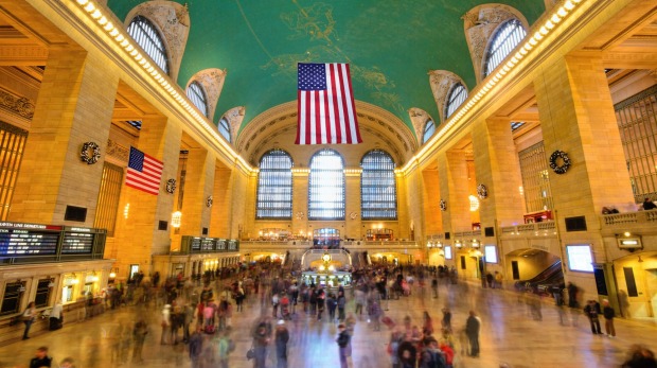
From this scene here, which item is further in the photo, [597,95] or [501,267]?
[501,267]

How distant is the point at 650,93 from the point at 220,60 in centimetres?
2508

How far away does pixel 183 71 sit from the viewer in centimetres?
1888

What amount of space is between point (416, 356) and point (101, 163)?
13.7 meters

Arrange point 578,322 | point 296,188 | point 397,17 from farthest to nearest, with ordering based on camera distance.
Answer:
1. point 296,188
2. point 397,17
3. point 578,322

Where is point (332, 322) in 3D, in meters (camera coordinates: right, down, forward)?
(0.12, 4.43, 9.69)

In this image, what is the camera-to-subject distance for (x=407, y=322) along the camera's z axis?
6.12 meters

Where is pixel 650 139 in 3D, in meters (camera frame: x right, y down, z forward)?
(17.03, -2.36, 16.09)

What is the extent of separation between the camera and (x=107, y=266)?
11.7 m

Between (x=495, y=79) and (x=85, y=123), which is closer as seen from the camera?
(x=85, y=123)

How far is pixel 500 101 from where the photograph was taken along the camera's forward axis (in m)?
17.2

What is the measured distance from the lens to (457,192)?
79.8 ft

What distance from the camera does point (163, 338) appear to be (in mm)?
7617

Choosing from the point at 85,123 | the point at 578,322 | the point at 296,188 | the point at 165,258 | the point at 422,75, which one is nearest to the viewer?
the point at 578,322

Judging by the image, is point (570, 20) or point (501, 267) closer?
point (570, 20)

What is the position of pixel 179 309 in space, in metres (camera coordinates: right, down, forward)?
(-3.79, 3.18, 7.74)

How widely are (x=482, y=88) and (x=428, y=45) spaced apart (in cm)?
496

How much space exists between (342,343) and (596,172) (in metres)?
11.8

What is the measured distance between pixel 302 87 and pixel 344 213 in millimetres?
27320

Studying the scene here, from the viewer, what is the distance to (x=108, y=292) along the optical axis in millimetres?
11328

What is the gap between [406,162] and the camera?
1435 inches

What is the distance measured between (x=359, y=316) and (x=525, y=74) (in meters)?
13.8

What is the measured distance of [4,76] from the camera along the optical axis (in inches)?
592
